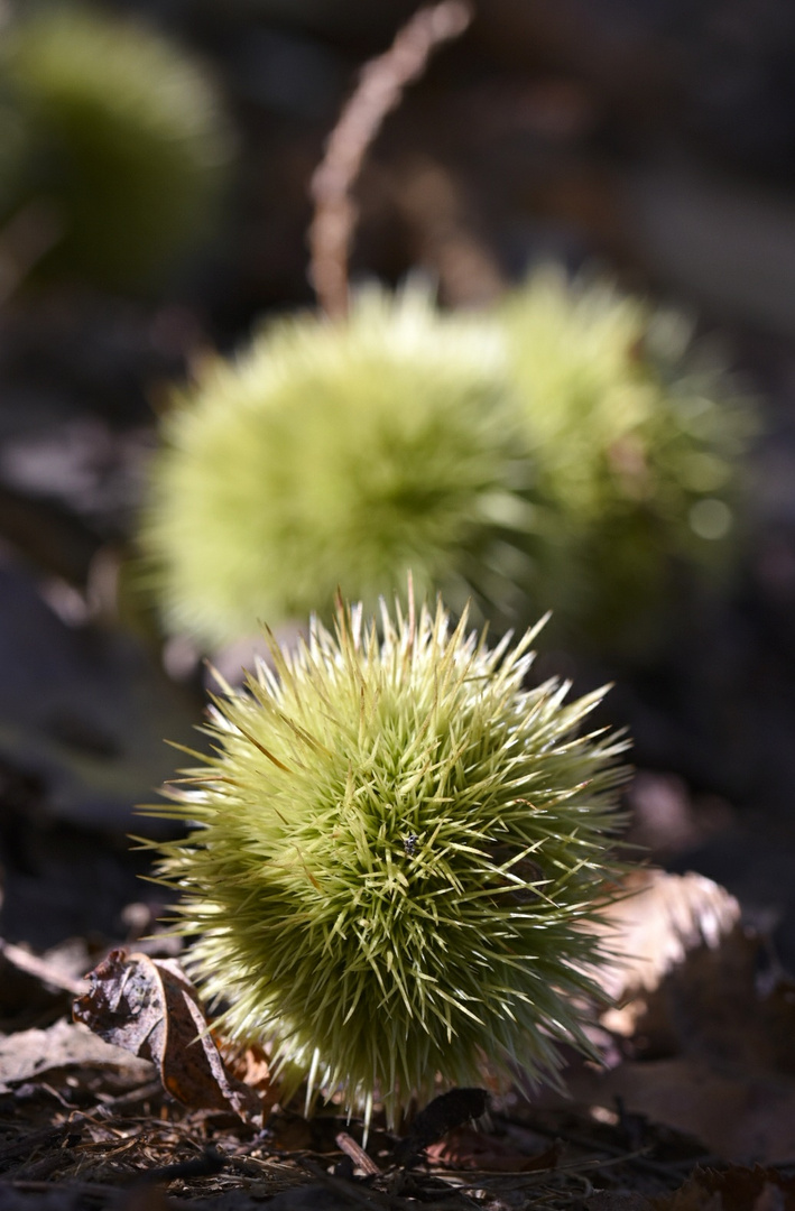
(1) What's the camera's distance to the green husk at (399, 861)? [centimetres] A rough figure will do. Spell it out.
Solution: Nineteen centimetres.
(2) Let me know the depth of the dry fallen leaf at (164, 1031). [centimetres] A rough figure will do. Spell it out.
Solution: Nineteen centimetres.
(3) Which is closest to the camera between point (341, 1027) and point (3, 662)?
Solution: Point (341, 1027).
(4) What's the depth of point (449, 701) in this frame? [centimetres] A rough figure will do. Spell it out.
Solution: Nineteen centimetres.
